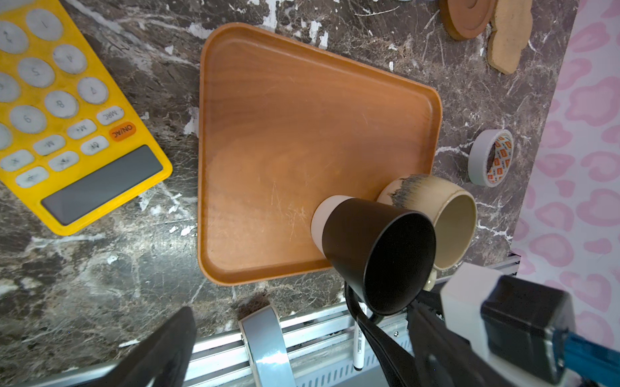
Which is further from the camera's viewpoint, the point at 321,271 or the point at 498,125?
the point at 498,125

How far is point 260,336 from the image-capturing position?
221mm

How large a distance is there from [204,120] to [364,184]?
197mm

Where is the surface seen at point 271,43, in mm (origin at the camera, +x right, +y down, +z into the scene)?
(-35, -126, 200)

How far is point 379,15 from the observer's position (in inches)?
10.05

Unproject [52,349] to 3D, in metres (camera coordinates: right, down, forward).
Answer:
(-0.209, 0.119, 0.173)

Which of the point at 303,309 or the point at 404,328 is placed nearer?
the point at 303,309

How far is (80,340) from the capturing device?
0.593 ft

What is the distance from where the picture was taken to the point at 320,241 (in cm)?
25.1

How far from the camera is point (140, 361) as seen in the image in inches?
2.52

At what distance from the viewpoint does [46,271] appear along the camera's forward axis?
0.529ft

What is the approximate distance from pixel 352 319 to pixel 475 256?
324 mm

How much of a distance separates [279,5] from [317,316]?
335 mm

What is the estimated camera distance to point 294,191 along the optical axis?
0.802ft

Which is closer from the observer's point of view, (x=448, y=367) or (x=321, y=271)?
(x=448, y=367)

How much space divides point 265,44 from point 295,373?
367mm

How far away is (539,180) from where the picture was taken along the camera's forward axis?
0.579 m
